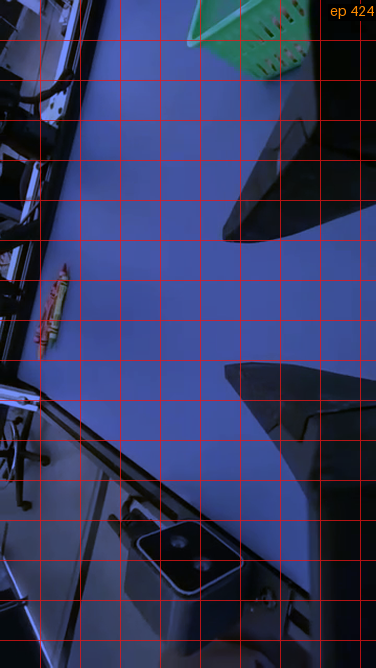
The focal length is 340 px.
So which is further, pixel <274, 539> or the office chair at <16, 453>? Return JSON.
{"value": "office chair at <16, 453>"}

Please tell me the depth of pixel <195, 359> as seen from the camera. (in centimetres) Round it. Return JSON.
{"value_cm": 24}

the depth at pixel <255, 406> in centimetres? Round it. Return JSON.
{"value_cm": 8}

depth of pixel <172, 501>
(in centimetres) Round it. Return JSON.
{"value_cm": 23}

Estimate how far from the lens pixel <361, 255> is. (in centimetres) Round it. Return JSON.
{"value_cm": 17}

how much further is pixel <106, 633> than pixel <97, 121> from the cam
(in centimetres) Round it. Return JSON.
{"value_cm": 96}

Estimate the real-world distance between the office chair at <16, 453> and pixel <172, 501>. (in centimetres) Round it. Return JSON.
{"value_cm": 237}

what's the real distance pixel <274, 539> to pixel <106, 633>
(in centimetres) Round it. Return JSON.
{"value_cm": 173}

